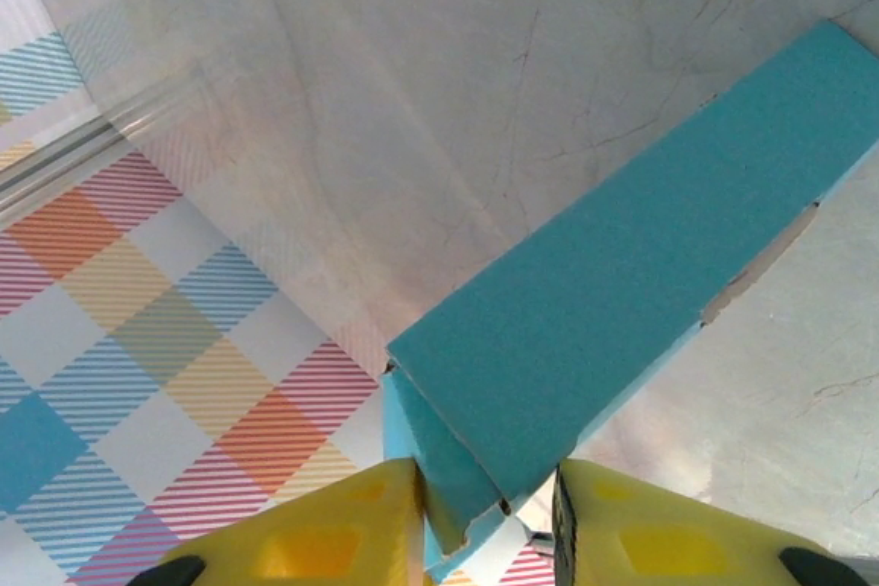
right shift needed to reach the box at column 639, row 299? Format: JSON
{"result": true}

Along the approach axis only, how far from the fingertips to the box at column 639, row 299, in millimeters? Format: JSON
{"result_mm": 15}

